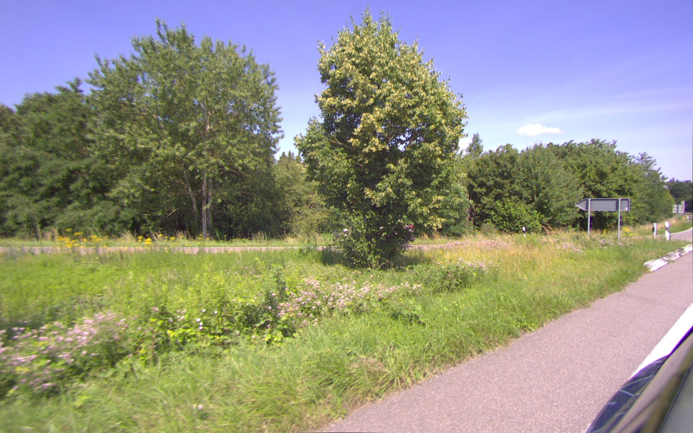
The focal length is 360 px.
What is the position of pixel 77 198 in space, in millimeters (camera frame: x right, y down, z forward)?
(-21401, -1095, 29039)

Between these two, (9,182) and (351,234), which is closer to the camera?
(351,234)

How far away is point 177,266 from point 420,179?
7.46 m

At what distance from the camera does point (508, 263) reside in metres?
8.90

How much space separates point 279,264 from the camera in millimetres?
9700

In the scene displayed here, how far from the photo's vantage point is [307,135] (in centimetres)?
960

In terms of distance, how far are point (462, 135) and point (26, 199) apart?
108 feet

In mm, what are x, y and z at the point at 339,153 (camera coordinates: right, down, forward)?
(-70, -1537, 9737)

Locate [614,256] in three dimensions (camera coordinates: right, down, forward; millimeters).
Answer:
(8366, 1298, 10995)

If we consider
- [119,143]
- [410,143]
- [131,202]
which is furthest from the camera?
[131,202]

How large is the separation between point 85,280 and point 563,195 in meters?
37.8

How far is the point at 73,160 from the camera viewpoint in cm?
2716

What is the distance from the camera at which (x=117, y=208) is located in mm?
28541

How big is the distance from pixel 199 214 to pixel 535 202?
1210 inches

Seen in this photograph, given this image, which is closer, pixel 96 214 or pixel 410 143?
pixel 410 143

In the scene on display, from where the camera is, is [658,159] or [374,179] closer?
[374,179]

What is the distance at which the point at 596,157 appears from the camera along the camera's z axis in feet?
150

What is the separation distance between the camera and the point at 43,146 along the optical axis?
89.2ft

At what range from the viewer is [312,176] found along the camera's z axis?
10219 millimetres

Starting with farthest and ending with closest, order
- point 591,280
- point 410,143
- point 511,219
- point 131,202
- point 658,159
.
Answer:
1. point 658,159
2. point 511,219
3. point 131,202
4. point 410,143
5. point 591,280

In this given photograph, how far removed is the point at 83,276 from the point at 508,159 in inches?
1432

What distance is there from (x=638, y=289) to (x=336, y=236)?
6713 millimetres

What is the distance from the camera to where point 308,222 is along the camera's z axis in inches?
1235
